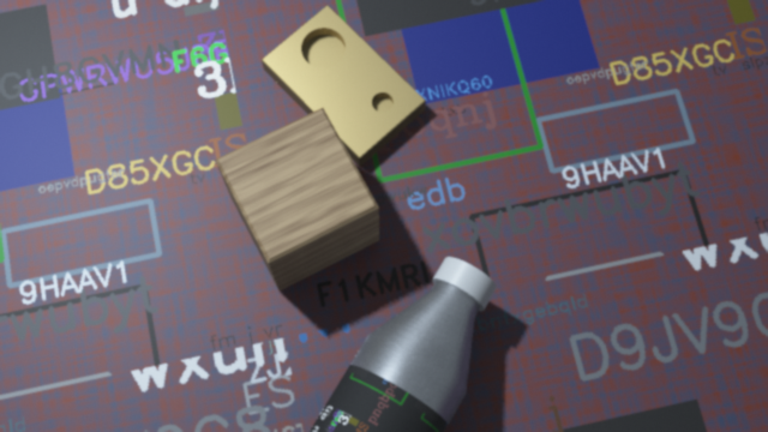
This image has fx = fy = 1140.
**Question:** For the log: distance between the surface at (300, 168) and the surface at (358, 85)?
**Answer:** approx. 8.4 cm

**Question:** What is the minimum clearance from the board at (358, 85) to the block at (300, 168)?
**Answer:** approx. 0.5 cm

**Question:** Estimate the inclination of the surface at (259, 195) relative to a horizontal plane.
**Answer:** approx. 0 deg

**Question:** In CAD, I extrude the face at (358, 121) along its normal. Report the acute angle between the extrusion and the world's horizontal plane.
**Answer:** approx. 90 deg

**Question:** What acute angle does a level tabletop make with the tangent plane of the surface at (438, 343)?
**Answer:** approx. 27 deg

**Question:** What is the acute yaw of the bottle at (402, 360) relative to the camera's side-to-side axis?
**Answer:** approx. 59 deg

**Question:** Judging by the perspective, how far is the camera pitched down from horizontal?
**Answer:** approx. 73 deg

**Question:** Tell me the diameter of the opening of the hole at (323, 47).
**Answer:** approx. 2.5 cm

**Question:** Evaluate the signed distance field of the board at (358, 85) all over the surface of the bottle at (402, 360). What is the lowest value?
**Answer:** approx. 7.6 cm

